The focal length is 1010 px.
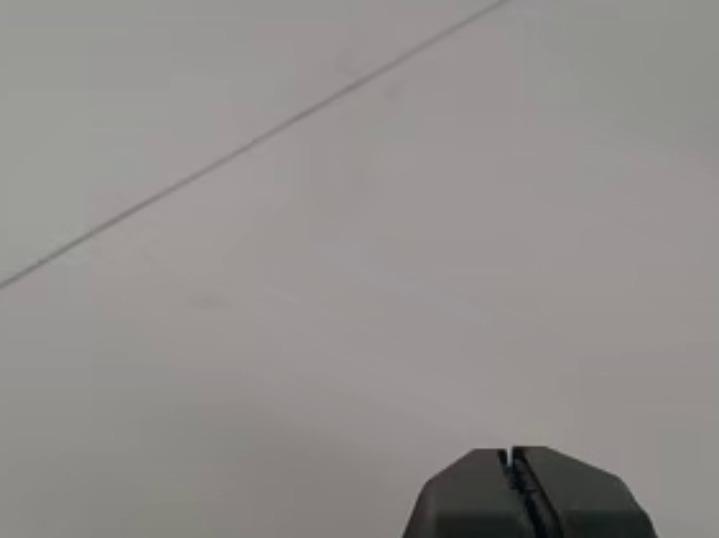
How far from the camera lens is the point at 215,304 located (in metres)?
0.222

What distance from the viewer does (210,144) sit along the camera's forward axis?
26.5 cm

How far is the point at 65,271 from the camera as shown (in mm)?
236

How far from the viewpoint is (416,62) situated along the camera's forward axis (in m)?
0.285

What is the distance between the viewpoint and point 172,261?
0.235 m

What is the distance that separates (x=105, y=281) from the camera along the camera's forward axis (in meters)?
0.232
